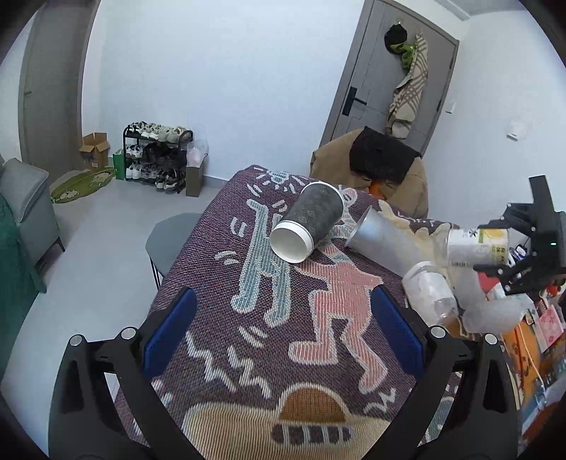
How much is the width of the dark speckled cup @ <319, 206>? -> 66 mm.
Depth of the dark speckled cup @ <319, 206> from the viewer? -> 330 mm.
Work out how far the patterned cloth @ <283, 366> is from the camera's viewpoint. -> 189 mm.
